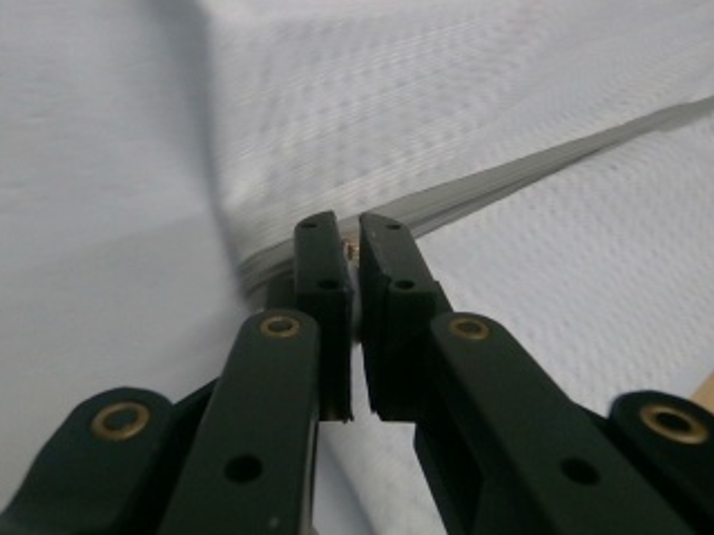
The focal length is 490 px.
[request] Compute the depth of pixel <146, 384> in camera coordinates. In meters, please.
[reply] 0.106
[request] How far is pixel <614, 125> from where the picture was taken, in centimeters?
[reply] 24.0
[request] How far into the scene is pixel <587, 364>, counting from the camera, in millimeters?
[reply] 185
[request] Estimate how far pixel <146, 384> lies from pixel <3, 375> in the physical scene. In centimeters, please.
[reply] 2.8
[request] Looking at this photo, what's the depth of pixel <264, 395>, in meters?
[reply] 0.061
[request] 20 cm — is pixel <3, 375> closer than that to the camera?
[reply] Yes.
